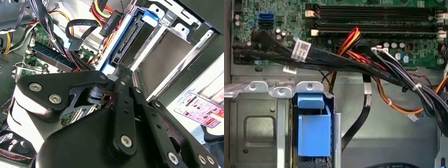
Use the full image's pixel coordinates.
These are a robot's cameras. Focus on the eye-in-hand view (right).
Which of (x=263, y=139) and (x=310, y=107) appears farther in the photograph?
(x=263, y=139)

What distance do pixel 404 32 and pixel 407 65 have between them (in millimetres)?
47

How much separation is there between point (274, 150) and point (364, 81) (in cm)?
13.6

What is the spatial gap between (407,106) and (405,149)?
0.05m

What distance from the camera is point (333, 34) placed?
30.7 cm

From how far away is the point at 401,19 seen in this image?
0.33 metres

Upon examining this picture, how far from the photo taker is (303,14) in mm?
317

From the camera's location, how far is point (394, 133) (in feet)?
1.19

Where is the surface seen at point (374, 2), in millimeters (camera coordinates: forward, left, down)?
(330, -44, -93)

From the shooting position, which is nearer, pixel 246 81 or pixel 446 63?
pixel 246 81

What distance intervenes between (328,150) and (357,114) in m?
0.17

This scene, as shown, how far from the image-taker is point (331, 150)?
199 mm

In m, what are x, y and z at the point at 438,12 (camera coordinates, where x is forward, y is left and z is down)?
(0.330, -0.113, -0.080)

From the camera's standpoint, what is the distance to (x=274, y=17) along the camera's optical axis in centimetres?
31.0

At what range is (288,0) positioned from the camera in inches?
12.35

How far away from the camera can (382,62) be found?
0.28 meters

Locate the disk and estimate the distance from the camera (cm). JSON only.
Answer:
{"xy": [313, 129], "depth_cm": 18.5}
